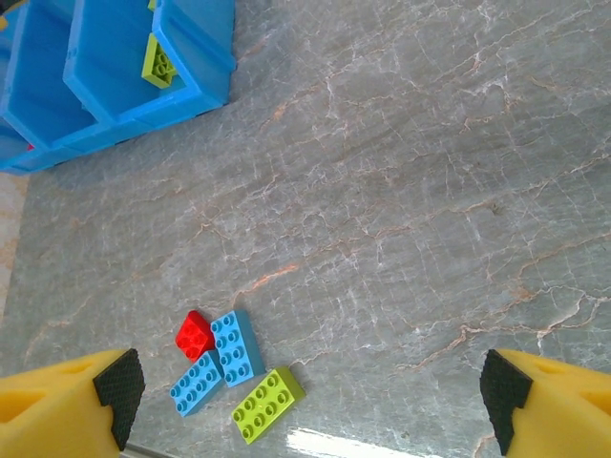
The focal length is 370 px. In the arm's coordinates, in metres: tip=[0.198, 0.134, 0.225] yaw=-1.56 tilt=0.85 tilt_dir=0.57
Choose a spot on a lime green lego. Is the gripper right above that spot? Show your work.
Lime green lego: at (279, 391)
Where the gripper would land: (460, 332)
Error right in the image ≈ -0.147 m
Error up in the image ≈ -0.050 m
Image right, in the arm's axes = (cos(yaw), sin(yaw)) = (cos(-1.56), sin(-1.56)) = (0.011, -1.000)
Image up, in the arm's axes = (-sin(yaw), cos(yaw)) = (1.000, 0.011)
Move = error right × image right + error up × image up = -0.147 × (0.011, -1.000) + (-0.050) × (1.000, 0.011) = (-0.052, 0.146) m
Goal = tip + move = (0.198, 0.134) + (-0.052, 0.146) = (0.146, 0.280) m
Length of the move = √((-0.052)² + 0.146²) = 0.155 m
Lined up (within 0.02 m)? 0.155 ≥ 0.02, so no
